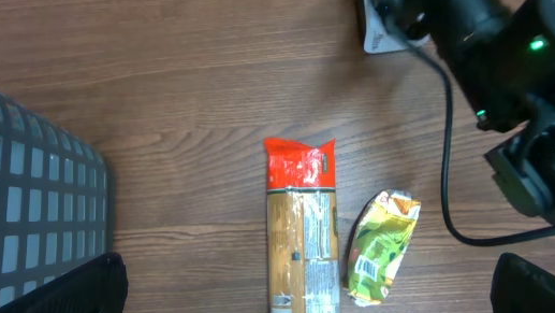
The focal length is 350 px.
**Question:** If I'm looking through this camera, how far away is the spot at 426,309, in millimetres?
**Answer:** Seen from the camera, the spot at 426,309 lies at a depth of 412 millimetres.

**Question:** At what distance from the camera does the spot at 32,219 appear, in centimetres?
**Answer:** Measured from the camera, the spot at 32,219 is 30 centimetres away.

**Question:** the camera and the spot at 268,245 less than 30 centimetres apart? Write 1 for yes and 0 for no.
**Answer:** 0

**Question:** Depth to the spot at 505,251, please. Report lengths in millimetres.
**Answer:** The spot at 505,251 appears at a camera distance of 415 millimetres.

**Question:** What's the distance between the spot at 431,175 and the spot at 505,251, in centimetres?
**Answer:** The vector from the spot at 431,175 to the spot at 505,251 has a length of 13 centimetres.

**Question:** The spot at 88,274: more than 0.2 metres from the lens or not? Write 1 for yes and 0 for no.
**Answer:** 0

